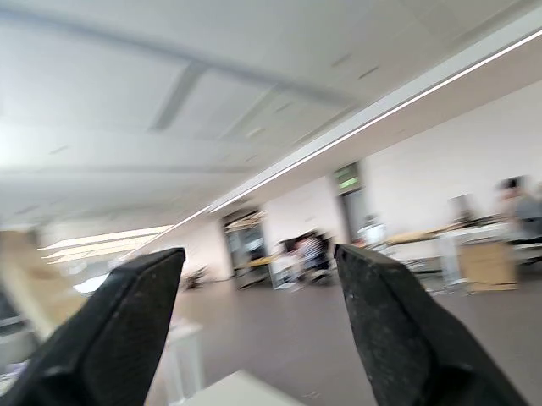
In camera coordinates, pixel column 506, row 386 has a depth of 0.04 m.
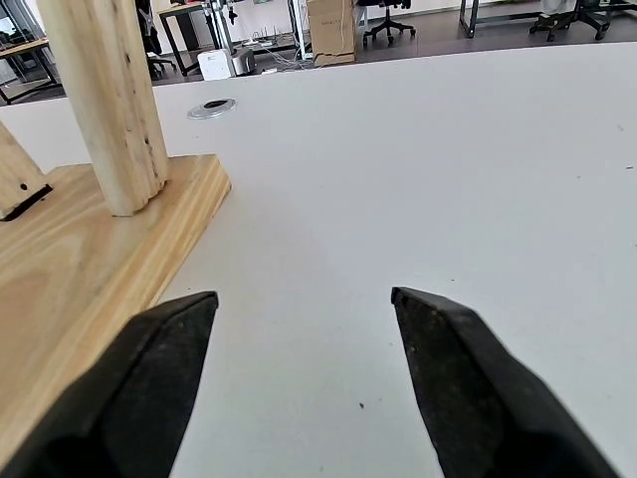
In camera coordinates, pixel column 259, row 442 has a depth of 0.11 m.
